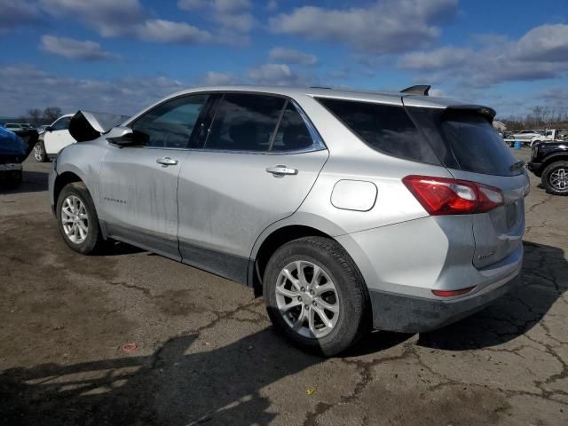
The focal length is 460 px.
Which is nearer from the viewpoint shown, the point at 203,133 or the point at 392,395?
the point at 392,395

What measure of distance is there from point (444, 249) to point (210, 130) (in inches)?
81.0

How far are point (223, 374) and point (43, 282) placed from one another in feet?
7.43

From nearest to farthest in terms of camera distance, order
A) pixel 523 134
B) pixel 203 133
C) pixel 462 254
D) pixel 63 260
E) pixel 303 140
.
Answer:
pixel 462 254, pixel 303 140, pixel 203 133, pixel 63 260, pixel 523 134

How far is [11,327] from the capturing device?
3.24 meters

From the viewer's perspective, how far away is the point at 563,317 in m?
3.79

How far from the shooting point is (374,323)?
9.09 feet

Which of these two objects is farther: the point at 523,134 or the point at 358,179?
the point at 523,134

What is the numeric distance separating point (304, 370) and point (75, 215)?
10.4 feet

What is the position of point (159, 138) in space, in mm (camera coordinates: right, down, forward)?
(-1109, -667, 4047)

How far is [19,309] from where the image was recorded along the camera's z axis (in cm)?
356

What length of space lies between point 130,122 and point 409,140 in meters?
2.74

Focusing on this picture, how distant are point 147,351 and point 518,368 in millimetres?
2436

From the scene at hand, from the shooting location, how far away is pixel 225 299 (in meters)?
3.91

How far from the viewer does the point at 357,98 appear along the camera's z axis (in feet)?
9.88

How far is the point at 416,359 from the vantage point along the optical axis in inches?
120

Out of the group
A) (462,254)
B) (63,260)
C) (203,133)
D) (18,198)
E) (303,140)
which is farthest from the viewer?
(18,198)

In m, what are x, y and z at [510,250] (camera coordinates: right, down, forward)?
(1.49, 0.25, 2.99)

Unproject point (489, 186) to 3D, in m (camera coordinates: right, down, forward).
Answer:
(1.19, -0.15, 2.64)

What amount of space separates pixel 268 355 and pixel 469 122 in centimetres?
202

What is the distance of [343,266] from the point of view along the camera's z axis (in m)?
2.76

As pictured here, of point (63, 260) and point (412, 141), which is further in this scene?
point (63, 260)

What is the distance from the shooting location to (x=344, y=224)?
2.71m
